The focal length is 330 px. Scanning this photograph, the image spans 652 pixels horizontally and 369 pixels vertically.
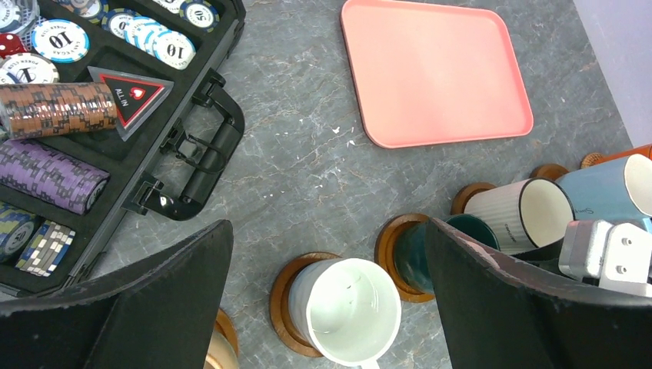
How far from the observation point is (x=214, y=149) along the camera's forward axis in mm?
339

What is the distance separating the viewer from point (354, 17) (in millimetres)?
465

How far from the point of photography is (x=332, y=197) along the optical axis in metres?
0.402

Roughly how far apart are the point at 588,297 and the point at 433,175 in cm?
40.8

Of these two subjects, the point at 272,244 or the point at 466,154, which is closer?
the point at 272,244

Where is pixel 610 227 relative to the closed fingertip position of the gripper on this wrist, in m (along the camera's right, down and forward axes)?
(0.195, 0.010, 0.078)

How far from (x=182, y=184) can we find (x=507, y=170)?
45.7 centimetres

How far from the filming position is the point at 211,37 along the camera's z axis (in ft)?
1.101

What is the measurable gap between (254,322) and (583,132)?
25.04 inches

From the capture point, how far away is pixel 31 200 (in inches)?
10.14

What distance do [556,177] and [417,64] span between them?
288 mm

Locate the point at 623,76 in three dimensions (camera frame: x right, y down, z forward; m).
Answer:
(0.601, -0.225, 0.678)

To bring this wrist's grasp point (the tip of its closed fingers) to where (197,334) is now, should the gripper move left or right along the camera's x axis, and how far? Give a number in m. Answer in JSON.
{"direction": "left", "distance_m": 0.042}

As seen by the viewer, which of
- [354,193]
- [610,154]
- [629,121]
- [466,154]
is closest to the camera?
[354,193]

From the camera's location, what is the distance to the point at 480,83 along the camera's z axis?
525 millimetres

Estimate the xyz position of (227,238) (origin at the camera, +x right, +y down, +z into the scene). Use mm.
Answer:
(-45, 23, 143)

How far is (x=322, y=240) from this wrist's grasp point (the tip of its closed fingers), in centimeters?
24.2

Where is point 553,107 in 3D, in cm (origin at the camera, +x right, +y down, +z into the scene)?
(39.0, -13.8, 57.9)

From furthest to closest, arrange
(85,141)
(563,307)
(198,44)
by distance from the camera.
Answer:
(198,44)
(85,141)
(563,307)

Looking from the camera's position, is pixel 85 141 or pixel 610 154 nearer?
pixel 85 141

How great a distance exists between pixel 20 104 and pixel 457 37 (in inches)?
21.51

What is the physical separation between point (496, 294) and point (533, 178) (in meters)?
0.357

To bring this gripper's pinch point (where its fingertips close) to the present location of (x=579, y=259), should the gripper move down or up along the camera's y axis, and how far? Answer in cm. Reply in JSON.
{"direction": "down", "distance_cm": 3.2}

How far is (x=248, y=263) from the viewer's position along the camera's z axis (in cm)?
35.4

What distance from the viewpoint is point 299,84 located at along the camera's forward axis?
41.8cm

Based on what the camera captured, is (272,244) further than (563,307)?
Yes

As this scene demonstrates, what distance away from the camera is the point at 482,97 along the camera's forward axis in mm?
521
